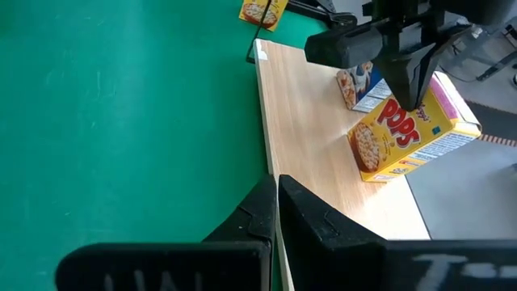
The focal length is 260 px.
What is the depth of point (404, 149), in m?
0.276
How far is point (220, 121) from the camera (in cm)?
35.3
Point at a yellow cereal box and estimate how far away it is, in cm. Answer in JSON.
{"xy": [399, 138], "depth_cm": 28.2}
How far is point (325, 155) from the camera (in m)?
0.325
